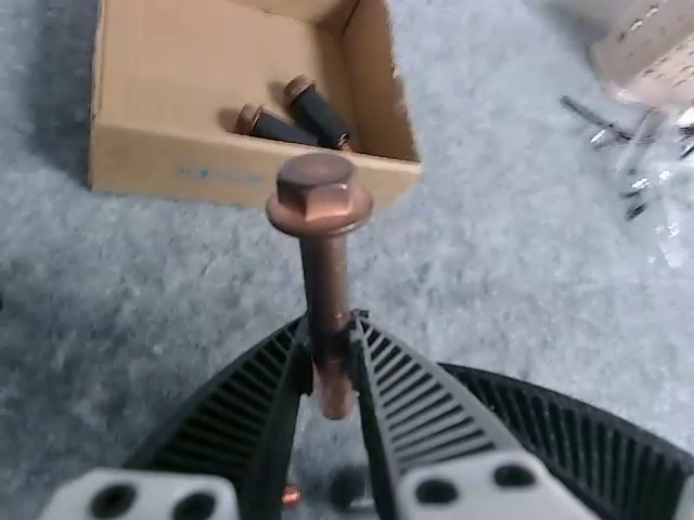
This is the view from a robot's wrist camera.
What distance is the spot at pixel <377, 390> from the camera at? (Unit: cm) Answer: 10.0
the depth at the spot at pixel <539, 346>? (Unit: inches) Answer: 10.5
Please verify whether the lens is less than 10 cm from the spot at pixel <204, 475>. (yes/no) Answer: yes
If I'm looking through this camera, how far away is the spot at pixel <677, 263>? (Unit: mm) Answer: 332
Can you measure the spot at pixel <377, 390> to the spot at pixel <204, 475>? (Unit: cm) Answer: 3.6
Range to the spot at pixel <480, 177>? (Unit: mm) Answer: 291
